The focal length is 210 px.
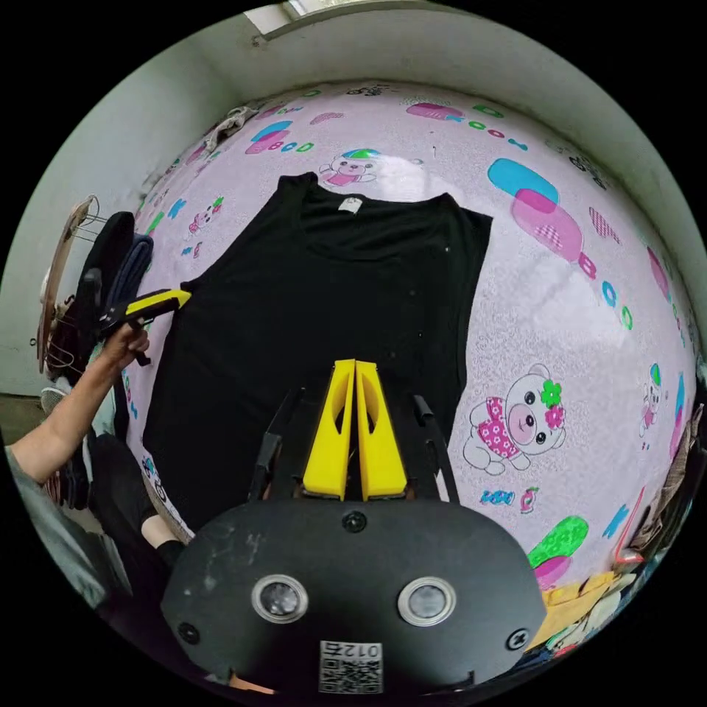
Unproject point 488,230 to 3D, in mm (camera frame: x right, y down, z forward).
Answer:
(285, -276, 336)

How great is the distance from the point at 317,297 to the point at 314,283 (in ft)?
0.11

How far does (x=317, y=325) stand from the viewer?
1.324 ft

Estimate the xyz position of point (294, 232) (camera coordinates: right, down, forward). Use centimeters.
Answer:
(-14.6, -31.2, 43.8)

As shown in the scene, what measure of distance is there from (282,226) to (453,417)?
0.58m

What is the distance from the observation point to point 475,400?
326mm

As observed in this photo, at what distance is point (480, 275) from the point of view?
13.39 inches

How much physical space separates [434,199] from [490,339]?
0.33 metres

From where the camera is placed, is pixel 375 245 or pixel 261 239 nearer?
pixel 375 245

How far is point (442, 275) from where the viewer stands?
0.35 meters

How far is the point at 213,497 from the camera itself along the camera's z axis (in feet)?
1.40

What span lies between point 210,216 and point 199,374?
0.60m

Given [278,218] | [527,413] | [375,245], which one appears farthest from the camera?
[278,218]

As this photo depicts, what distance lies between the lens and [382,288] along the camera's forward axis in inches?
15.00

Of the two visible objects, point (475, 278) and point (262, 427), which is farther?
point (262, 427)

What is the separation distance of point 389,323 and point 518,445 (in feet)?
1.11

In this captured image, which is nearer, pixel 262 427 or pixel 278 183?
pixel 262 427

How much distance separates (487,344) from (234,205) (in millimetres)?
842

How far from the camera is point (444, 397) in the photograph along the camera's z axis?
337 millimetres

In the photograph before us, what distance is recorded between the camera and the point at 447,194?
351 mm

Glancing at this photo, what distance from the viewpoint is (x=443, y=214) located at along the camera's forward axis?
1.173 ft

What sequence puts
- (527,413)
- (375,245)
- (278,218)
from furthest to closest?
(278,218), (375,245), (527,413)

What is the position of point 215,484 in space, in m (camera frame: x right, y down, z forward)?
(-0.372, 0.329, 0.427)
